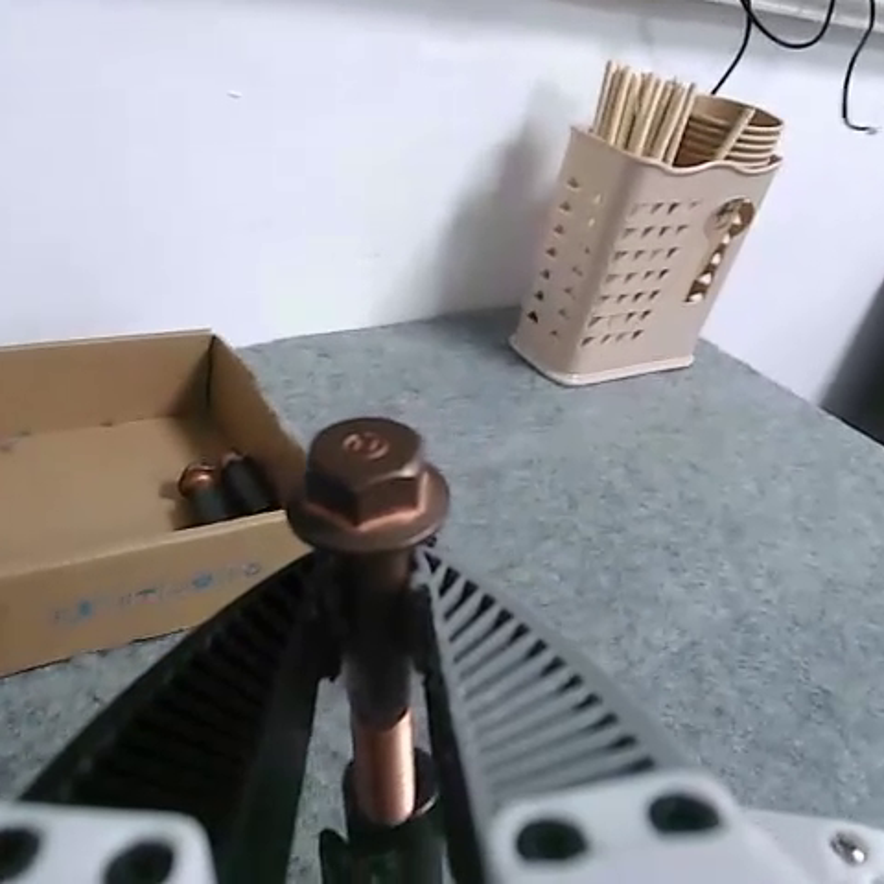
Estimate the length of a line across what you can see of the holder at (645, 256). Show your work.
Real span ~ 15.4 cm
Opposite edges: (608, 378), (670, 165)
Apparent span = sqrt((670 - 608)**2 + (378 - 165)**2) = 222 px
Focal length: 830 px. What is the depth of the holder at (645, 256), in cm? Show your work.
Distance = focal length * real span / apparent span = 830 * 15.4 / 222 = 57.6 cm
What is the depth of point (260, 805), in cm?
8.4
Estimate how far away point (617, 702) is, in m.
0.088
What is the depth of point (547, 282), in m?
0.569
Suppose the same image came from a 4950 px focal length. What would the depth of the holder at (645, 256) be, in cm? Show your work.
Distance = focal length * real span / apparent span = 4950 * 15.4 / 222 = 343.4 cm
